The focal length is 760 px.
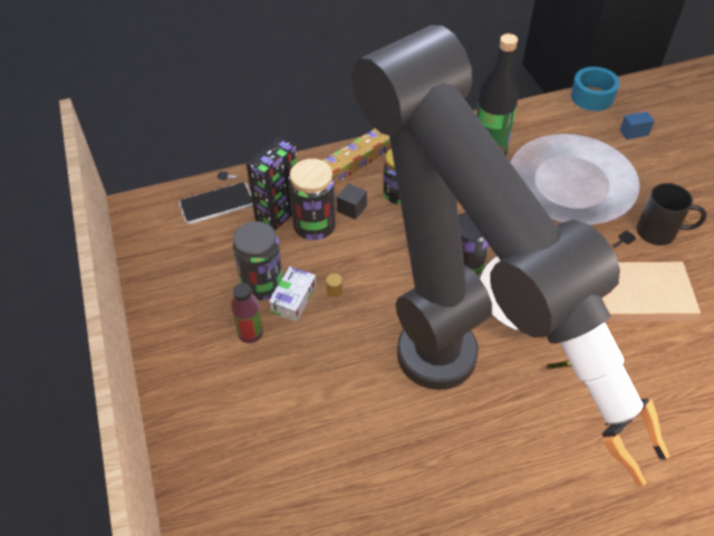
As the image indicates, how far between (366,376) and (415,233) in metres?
0.332

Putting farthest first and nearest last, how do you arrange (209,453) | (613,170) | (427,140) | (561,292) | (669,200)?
(613,170), (669,200), (209,453), (427,140), (561,292)

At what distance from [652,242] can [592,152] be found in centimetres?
25.6

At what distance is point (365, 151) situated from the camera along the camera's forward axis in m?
1.632

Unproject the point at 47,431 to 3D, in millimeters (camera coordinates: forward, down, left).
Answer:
(2024, 441, 835)

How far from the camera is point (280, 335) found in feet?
4.556

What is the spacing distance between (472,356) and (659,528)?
0.381 metres

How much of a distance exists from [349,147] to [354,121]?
46.49 inches

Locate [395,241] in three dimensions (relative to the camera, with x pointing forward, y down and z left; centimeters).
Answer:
(152.5, -5.2, -7.6)

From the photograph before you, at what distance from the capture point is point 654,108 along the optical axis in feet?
5.787

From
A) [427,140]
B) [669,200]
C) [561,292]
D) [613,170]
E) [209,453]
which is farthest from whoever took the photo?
[613,170]

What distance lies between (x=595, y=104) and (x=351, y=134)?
1.144 metres

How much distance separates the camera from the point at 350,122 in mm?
2783

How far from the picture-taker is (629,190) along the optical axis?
5.211 feet

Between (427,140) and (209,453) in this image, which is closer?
(427,140)

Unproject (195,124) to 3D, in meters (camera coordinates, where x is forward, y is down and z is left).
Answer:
(2.783, -0.527, 0.592)

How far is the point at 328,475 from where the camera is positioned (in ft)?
4.017

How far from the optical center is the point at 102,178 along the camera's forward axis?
261.6 centimetres

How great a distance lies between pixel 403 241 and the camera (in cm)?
152.5

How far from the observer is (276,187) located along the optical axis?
1.463 meters

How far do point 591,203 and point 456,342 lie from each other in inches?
20.14

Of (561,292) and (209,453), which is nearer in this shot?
(561,292)

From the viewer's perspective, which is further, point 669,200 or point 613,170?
point 613,170
